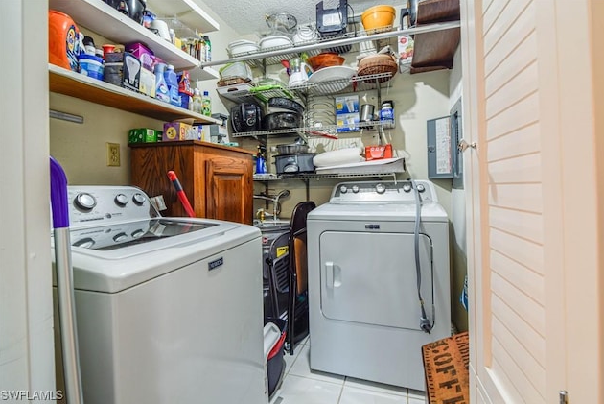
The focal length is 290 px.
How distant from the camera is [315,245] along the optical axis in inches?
73.4

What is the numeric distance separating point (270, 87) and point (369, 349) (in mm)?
2069

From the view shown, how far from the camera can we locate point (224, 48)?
265cm

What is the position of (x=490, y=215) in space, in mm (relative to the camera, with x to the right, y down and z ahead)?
(452, 32, 682)

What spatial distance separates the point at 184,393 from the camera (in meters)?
0.78

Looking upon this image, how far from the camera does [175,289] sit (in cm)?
76

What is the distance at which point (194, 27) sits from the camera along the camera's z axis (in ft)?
6.46

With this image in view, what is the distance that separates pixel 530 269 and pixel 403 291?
126 cm

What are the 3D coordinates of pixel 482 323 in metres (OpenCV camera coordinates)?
(0.47, 0.32, 0.74)

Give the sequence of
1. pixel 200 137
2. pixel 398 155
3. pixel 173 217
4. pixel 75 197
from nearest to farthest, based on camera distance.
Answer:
pixel 75 197 < pixel 173 217 < pixel 200 137 < pixel 398 155

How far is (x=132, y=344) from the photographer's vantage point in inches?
25.6

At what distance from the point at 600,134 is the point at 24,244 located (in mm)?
860

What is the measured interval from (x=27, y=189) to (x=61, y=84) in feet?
3.46

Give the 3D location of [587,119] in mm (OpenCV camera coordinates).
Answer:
(368, -106, 366)

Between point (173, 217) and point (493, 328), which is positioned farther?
point (173, 217)

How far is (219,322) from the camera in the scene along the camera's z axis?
0.93m

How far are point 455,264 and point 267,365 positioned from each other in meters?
1.54

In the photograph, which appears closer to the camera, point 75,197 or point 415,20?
point 75,197

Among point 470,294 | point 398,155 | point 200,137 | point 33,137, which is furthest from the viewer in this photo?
point 398,155

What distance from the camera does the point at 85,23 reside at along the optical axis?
1398 mm

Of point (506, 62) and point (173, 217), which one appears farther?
point (173, 217)

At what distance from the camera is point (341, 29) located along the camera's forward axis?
2.28 metres

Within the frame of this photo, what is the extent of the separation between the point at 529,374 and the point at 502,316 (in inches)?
5.1
